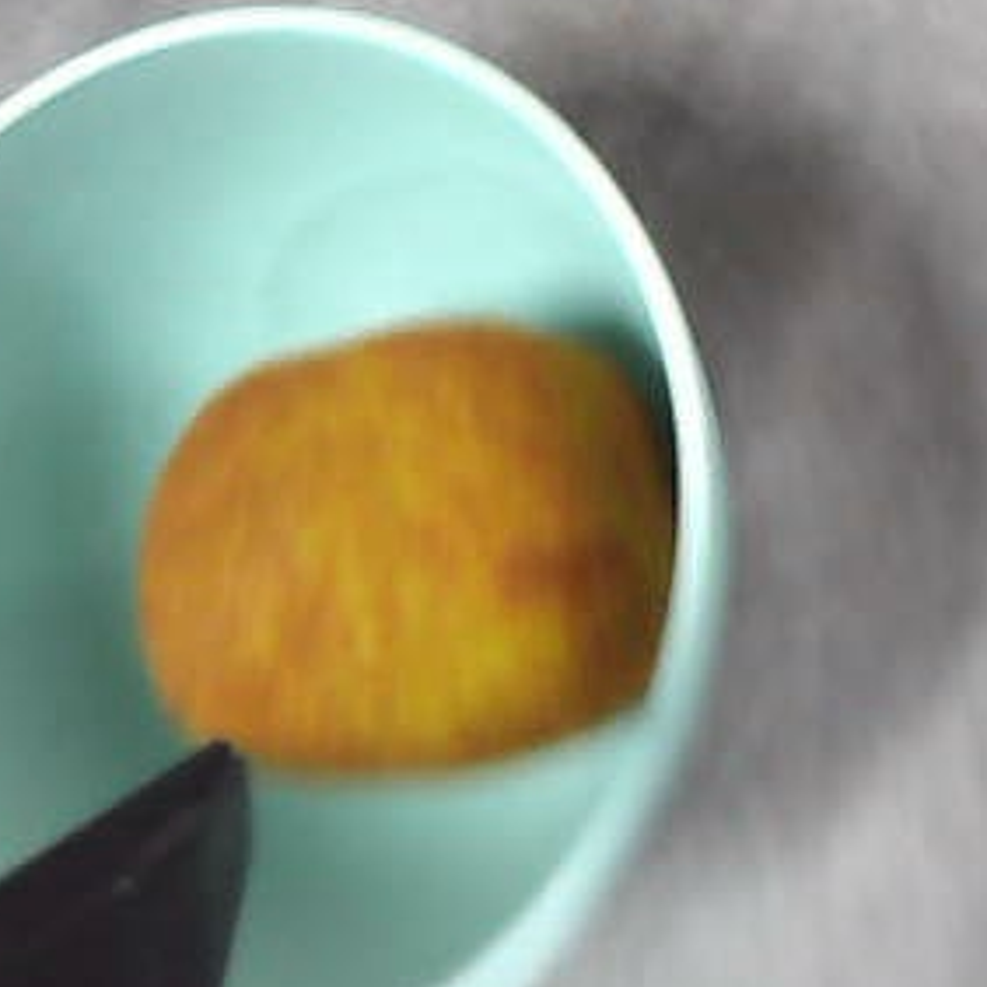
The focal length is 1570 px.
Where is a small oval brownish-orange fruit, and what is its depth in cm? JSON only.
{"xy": [411, 523], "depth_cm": 17.7}
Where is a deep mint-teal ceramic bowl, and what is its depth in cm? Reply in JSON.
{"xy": [246, 187], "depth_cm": 21.1}
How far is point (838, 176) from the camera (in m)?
0.22
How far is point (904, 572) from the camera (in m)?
0.20
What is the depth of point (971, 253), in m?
0.21
